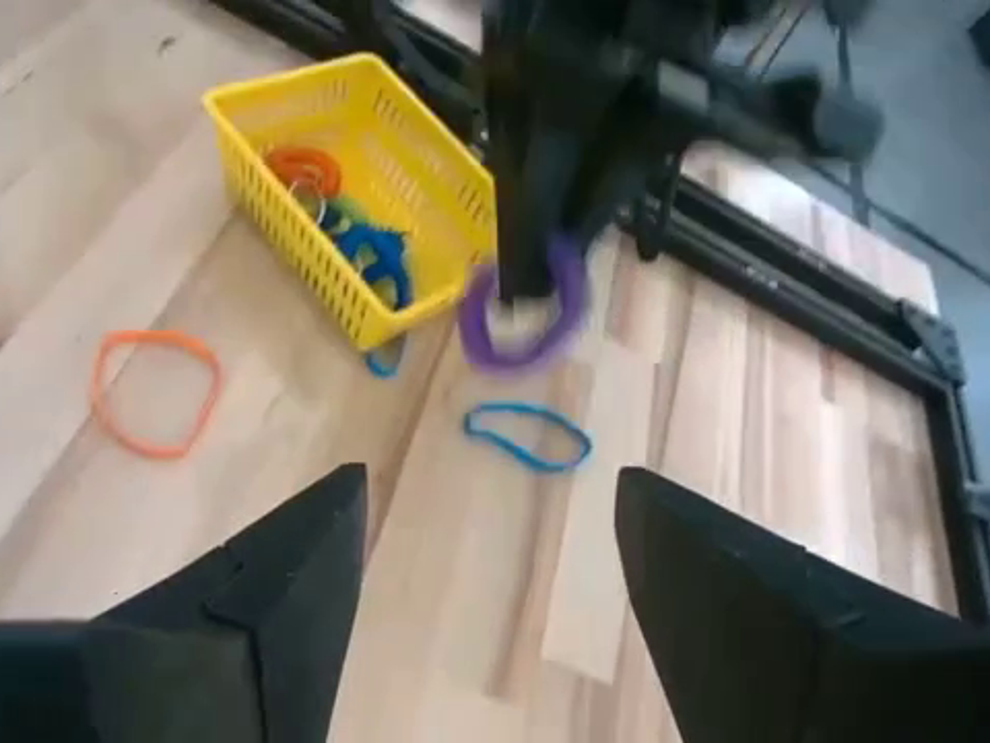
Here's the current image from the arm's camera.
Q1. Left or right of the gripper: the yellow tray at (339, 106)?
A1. Left, judging by the image.

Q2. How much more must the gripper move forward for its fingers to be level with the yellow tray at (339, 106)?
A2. Close to 13.2 inches.

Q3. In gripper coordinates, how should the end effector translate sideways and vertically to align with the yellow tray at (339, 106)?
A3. You'd move 2.9 inches to the left and 2.6 inches up.

